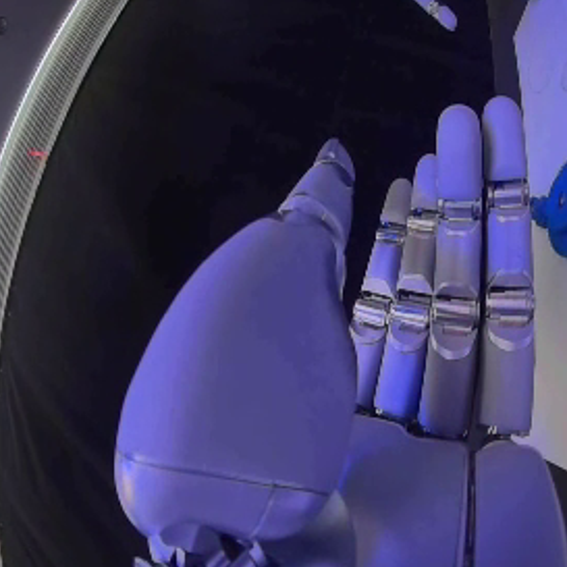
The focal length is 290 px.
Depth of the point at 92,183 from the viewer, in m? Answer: ~0.768 m
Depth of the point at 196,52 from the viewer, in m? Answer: ~0.751 m
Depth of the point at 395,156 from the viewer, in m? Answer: ~0.560 m
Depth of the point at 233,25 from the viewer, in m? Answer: ~0.733 m
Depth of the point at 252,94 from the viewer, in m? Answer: ~0.673 m
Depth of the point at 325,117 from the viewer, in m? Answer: ~0.615 m
